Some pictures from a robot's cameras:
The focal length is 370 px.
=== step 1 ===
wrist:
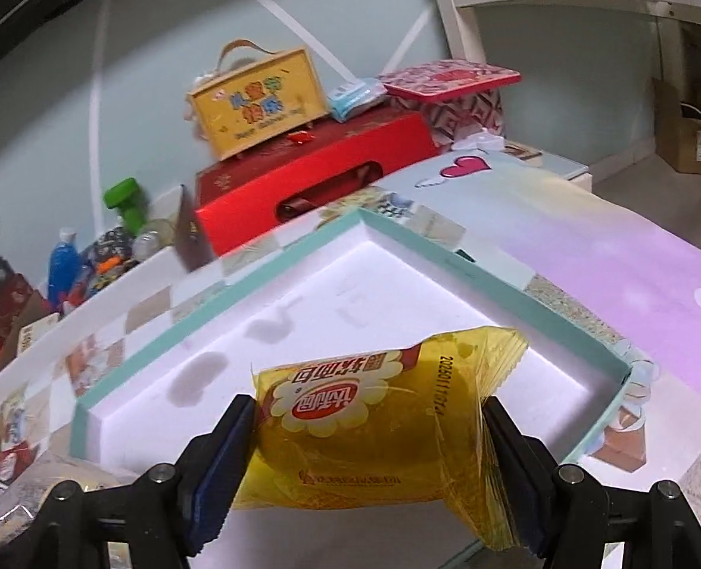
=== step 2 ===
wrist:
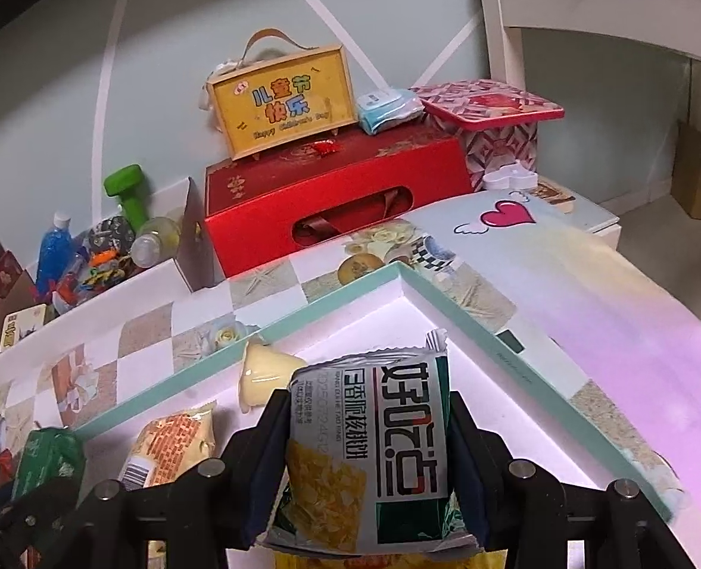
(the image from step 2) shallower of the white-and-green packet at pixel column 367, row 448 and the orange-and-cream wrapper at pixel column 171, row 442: The white-and-green packet
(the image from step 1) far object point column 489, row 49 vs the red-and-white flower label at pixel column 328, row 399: Point column 489, row 49
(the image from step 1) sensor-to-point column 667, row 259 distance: 17.4 centimetres
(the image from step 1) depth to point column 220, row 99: 49.4 centimetres
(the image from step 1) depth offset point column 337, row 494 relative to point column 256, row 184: -34.3 centimetres
